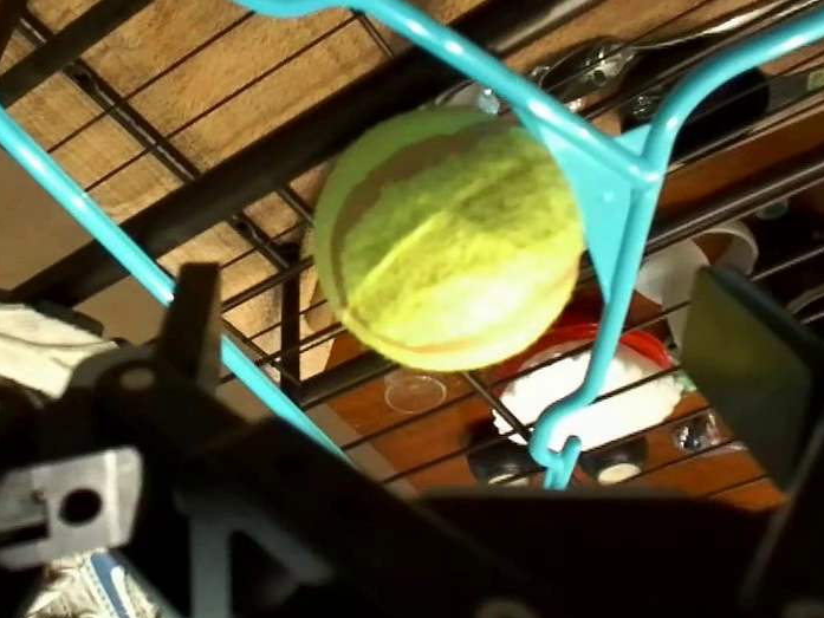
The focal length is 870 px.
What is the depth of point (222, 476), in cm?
8.9
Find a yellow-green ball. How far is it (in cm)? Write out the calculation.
Location: (451, 244)
Endpoints: (315, 239), (582, 239)
Span in pixels = 582 - 315 = 267 px
Actual span ≈ 6.1 cm
Depth = focal length * actual span / span in pixels = 870 * 6.1 / 267 = 19.9 cm
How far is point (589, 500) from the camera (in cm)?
9.5
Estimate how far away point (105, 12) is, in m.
0.390
